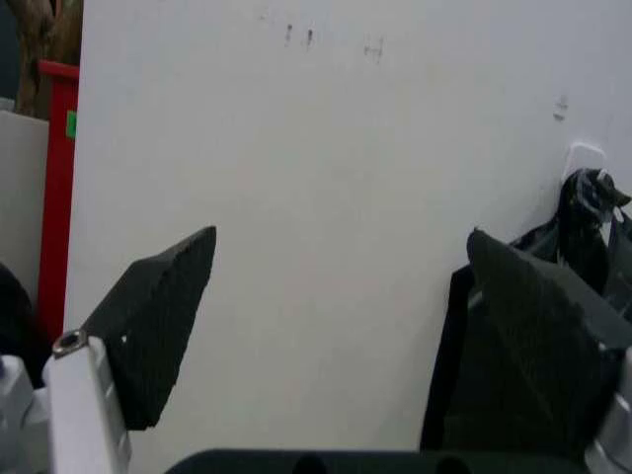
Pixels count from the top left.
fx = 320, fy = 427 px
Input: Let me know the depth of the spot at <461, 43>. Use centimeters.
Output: 46.1
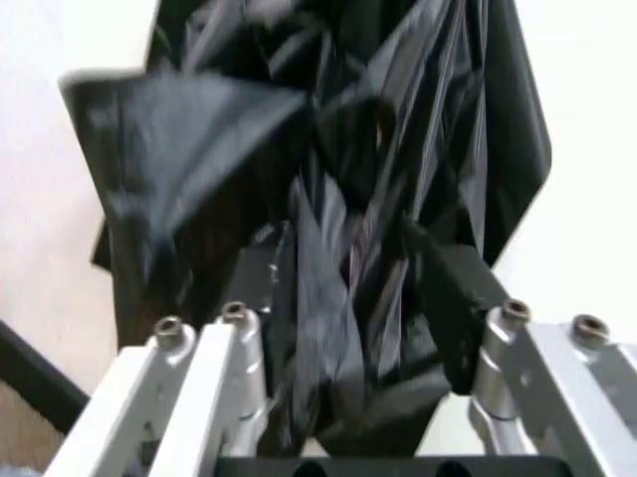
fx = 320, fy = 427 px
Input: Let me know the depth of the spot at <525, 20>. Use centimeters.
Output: 24.7
